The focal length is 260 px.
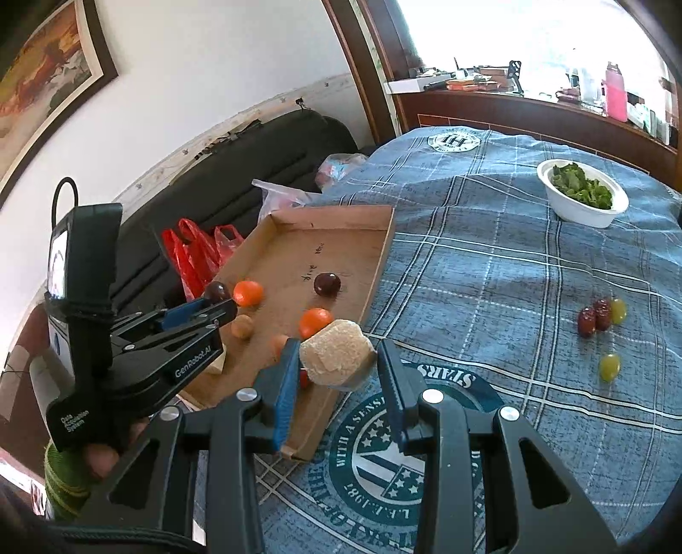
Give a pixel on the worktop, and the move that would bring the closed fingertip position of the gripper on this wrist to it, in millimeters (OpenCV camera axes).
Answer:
(490, 264), offset (165, -54, 121)

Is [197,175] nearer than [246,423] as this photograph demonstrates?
No

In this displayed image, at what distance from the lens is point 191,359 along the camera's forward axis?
0.12m

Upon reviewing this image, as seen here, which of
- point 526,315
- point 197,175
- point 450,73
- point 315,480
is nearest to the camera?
point 315,480

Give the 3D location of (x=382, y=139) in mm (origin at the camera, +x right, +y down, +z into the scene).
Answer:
(254, -806, 1332)

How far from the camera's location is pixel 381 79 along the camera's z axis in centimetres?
109.1

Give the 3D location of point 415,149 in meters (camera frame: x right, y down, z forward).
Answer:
(0.170, -0.288, 0.505)

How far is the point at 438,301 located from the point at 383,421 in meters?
0.13

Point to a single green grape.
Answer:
(608,367)

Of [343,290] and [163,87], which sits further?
[163,87]

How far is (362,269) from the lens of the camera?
0.31 metres

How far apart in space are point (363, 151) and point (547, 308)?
1308 millimetres

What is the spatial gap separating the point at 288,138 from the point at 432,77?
2.305 feet

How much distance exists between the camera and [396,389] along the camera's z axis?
0.08m

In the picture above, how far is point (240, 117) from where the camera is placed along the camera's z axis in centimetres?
110.2

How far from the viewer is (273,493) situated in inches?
6.01

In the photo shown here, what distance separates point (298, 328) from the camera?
0.884 feet

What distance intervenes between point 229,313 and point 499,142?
0.60 metres

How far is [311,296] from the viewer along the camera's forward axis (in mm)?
296
